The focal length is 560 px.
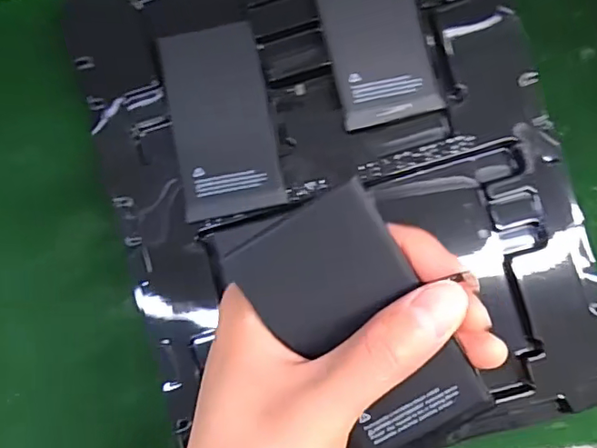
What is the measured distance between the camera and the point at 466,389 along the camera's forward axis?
0.191 metres

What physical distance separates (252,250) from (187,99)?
13.9 cm

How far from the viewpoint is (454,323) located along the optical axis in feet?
0.549

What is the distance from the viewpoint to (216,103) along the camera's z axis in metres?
0.283

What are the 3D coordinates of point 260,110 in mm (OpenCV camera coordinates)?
(-19, -57, 282)

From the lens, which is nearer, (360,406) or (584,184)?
(360,406)

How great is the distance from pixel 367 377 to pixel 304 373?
0.020 meters

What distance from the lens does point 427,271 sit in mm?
176

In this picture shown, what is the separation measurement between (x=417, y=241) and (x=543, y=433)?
176mm

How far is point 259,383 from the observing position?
0.570 feet

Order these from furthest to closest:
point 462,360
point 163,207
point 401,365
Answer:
point 163,207 > point 462,360 > point 401,365

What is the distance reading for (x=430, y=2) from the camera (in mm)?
285

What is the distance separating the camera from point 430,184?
11.28 inches

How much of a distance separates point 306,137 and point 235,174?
4.0 cm

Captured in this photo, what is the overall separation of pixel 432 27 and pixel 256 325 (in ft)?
0.604

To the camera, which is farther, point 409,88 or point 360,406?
point 409,88

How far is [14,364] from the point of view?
0.311 metres

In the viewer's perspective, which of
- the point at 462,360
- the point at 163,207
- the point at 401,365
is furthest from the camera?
the point at 163,207

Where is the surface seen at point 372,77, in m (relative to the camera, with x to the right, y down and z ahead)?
(0.036, -0.072, 0.279)

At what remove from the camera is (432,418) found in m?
0.193

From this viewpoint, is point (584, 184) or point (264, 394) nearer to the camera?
point (264, 394)

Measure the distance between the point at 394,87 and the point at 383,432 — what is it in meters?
0.166

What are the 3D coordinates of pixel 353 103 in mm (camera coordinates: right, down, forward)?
(27, -59, 276)
